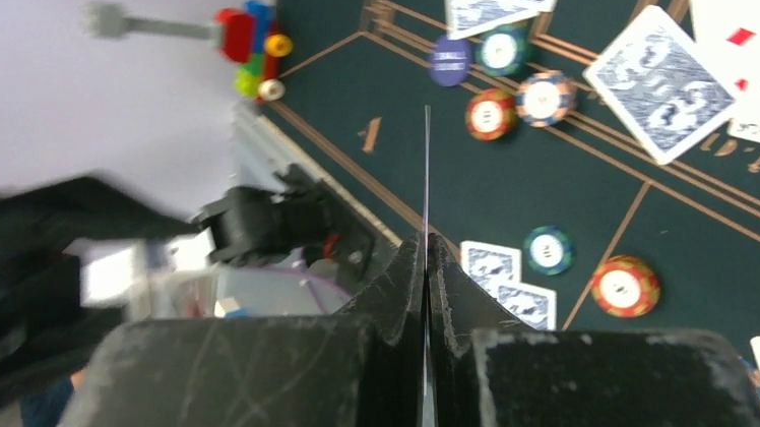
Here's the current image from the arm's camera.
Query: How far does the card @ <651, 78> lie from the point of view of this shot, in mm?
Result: approx. 296 millimetres
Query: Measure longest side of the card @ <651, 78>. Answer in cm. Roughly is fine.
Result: approx. 9 centimetres
